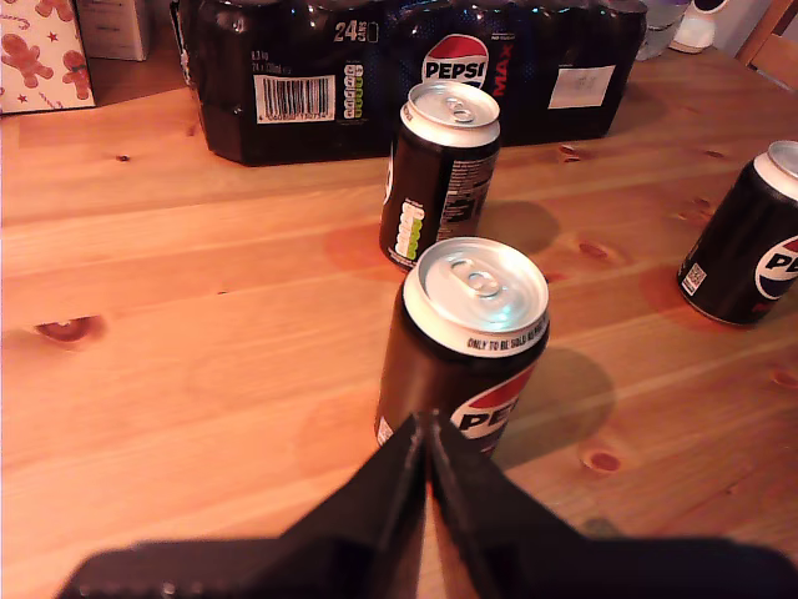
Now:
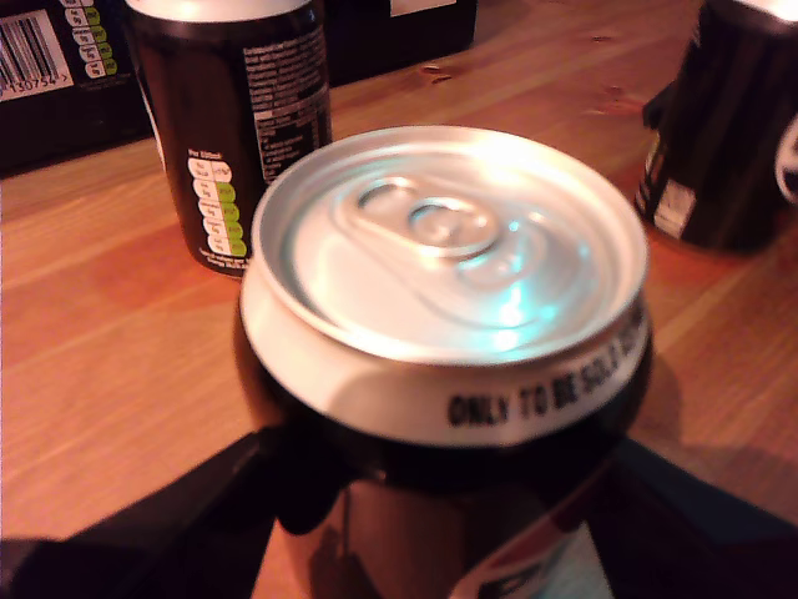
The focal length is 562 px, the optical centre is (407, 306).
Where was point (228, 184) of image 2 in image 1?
[420, 220]
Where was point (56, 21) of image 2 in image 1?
[338, 82]
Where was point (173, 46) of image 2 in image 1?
[416, 145]
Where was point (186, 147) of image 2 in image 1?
[405, 196]
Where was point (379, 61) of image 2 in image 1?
[530, 136]
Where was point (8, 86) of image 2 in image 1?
[299, 114]
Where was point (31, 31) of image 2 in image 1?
[323, 86]
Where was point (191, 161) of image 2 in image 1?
[405, 204]
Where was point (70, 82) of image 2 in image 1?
[332, 118]
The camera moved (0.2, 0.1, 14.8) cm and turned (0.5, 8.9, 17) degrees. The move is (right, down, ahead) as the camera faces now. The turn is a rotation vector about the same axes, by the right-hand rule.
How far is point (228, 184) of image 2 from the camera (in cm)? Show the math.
Match in image 1: (420, 220)
Lens distortion: small
Without the rotation = (420, 220) rotated by (-0.5, -8.9, -17) degrees = (308, 237)
Shift in x = 308 − 228 = 80 px
Pixels from centre = 308 − 407 = -99 px
Depth = (focal length × move right − pixels from centre × move ahead) ÷ shift = (562 × 0.2 − (-99) × 14.8) ÷ 80 = (112.4 − (-1465.2)) ÷ 80 = 1577.6 ÷ 80 = 19.7 cm
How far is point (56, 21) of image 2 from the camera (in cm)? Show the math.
Match in image 1: (338, 82)
Lens distortion: small
Without the rotation = (338, 82) rotated by (-0.5, -8.9, -17) degrees = (183, 123)
Shift in x = 183 − 56 = 127 px
Pixels from centre = 183 − 407 = -224 px
Depth = (focal length × move right − pixels from centre × move ahead) ÷ shift = (562 × 0.2 − (-224) × 14.8) ÷ 127 = (112.4 − (-3315.2)) ÷ 127 = 3427.6 ÷ 127 = 27.0 cm
